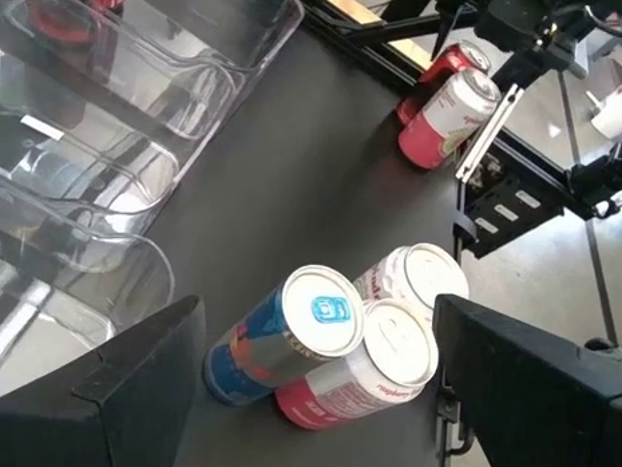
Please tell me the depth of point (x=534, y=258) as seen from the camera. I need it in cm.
225.9 centimetres

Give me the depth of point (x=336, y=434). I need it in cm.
34.0 centimetres

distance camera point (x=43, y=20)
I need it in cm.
37.1 centimetres

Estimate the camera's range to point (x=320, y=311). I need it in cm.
22.8 centimetres

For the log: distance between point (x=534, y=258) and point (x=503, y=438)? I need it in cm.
243.2 centimetres

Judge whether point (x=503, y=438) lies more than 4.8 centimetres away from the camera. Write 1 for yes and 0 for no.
1

